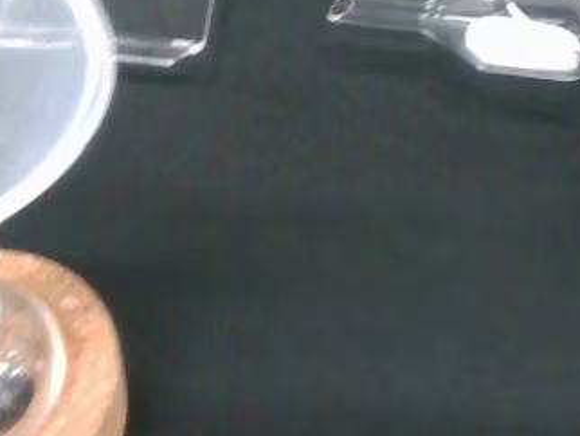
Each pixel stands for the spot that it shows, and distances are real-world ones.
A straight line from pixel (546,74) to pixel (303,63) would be 0.096m long.
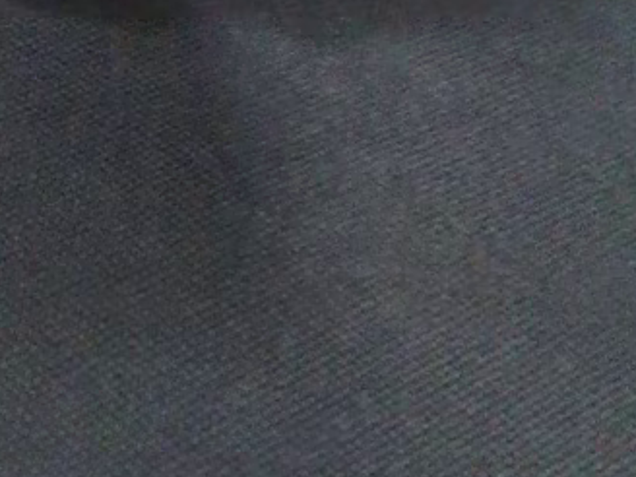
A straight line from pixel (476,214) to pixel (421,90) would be 0.015m long.
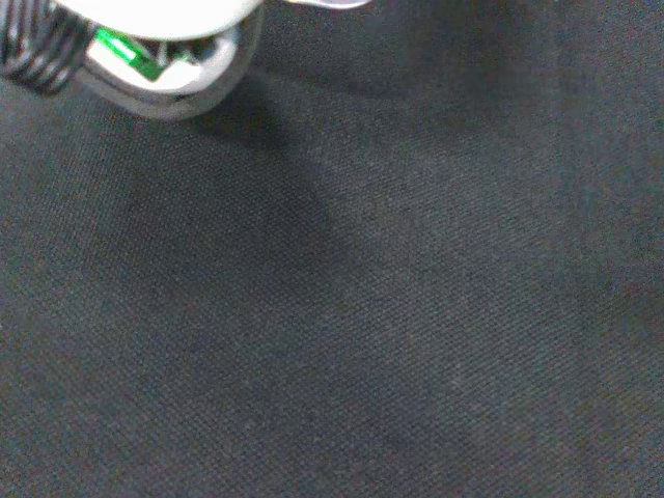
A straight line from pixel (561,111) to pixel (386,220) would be 0.047m long.
